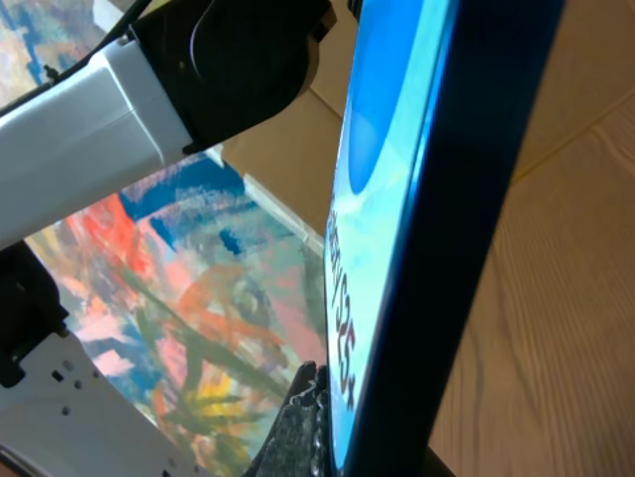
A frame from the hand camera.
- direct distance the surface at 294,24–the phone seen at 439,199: 146 mm
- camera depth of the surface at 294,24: 164 mm
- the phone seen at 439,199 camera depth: 42 mm
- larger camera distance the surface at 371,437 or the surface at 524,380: the surface at 524,380
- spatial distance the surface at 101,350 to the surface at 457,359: 1065 mm
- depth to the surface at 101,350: 1218 mm
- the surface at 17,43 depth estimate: 800 mm
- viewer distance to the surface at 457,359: 507 mm
